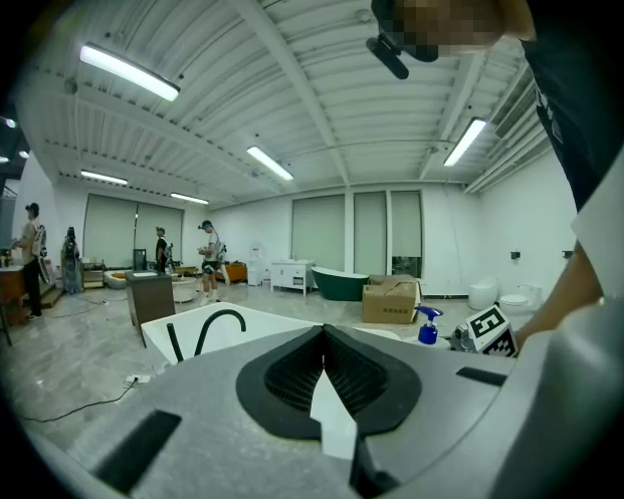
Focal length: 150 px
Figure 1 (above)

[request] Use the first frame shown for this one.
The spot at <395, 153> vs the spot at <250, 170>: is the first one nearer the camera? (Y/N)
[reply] Y
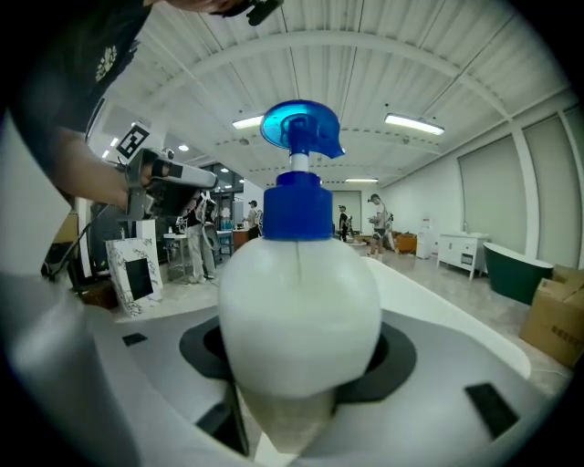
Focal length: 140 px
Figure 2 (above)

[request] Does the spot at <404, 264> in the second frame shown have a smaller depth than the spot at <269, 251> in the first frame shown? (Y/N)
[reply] Y
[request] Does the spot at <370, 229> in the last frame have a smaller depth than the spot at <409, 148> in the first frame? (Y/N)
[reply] N
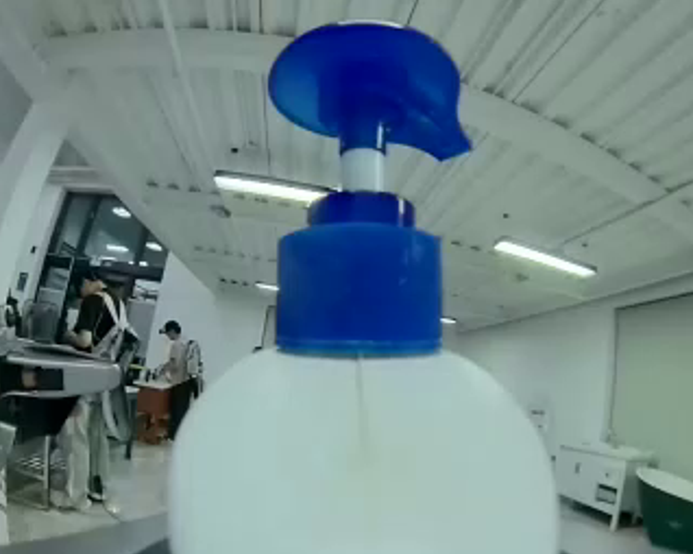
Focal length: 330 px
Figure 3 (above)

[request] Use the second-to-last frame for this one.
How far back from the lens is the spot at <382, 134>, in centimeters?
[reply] 221
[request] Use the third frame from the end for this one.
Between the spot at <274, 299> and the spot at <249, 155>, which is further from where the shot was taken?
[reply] spot at <274, 299>
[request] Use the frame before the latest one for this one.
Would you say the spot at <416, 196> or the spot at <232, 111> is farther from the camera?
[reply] spot at <416, 196>
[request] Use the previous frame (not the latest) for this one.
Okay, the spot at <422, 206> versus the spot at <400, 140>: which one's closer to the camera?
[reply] spot at <400, 140>
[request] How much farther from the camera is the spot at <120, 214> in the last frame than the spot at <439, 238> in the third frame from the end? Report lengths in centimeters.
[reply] 463
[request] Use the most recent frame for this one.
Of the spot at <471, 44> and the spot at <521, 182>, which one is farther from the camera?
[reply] spot at <521, 182>
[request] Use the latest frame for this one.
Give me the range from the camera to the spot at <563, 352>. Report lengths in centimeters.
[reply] 412
